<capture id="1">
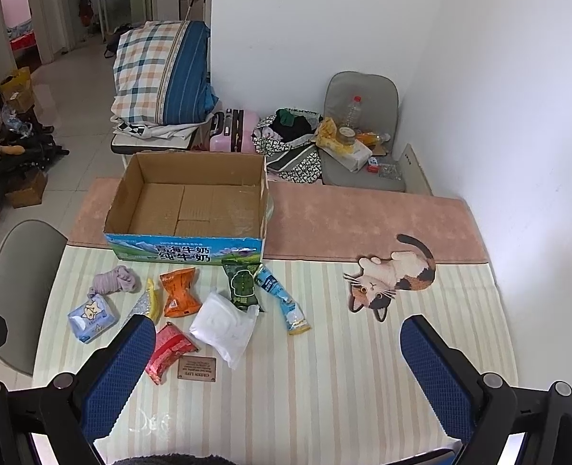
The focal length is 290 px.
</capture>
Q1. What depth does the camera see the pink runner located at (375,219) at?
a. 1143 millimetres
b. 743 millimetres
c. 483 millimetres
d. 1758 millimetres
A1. b.

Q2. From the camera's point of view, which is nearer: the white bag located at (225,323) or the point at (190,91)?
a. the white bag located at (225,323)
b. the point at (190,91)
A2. a.

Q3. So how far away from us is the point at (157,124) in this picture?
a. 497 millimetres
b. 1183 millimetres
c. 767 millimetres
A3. b.

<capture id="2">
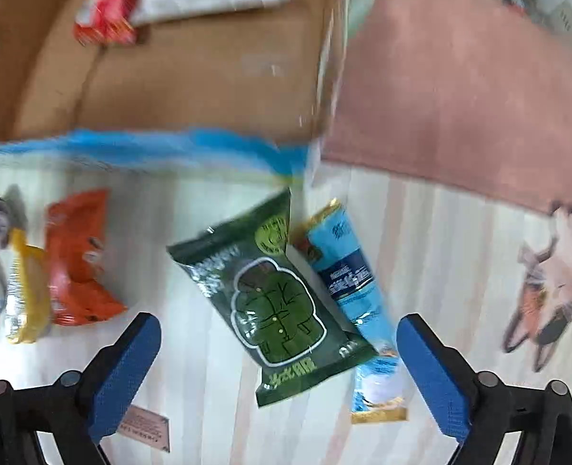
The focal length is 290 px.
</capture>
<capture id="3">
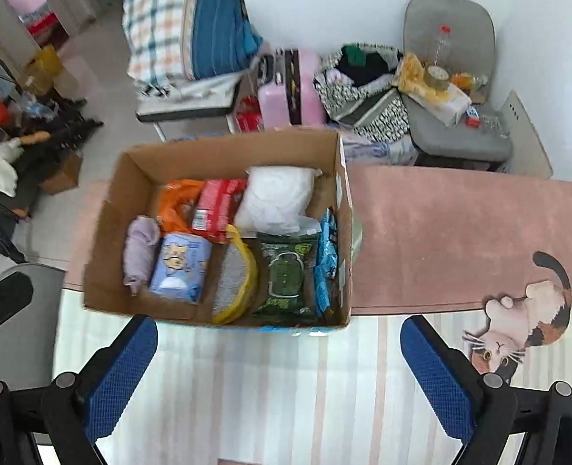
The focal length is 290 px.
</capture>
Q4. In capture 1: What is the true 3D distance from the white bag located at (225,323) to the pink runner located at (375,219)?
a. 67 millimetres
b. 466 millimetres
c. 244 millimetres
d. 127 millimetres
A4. b.

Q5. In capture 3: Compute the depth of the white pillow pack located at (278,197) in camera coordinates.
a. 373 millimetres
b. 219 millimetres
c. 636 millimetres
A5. a.

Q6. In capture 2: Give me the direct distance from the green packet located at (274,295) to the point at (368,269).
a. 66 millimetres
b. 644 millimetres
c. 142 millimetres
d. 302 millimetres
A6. a.

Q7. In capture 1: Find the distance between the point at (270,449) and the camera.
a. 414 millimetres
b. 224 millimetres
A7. a.

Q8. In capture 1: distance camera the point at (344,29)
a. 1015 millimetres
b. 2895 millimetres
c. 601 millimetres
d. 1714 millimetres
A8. a.

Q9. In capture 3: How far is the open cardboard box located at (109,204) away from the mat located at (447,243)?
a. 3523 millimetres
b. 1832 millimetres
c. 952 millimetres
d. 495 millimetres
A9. d.

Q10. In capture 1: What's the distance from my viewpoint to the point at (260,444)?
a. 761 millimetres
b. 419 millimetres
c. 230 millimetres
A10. b.

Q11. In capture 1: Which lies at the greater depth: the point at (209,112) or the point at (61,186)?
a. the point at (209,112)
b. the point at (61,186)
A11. b.

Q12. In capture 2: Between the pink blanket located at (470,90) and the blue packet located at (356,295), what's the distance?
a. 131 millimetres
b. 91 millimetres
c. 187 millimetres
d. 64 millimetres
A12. c.

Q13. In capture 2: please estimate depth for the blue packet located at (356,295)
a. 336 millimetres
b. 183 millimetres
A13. b.

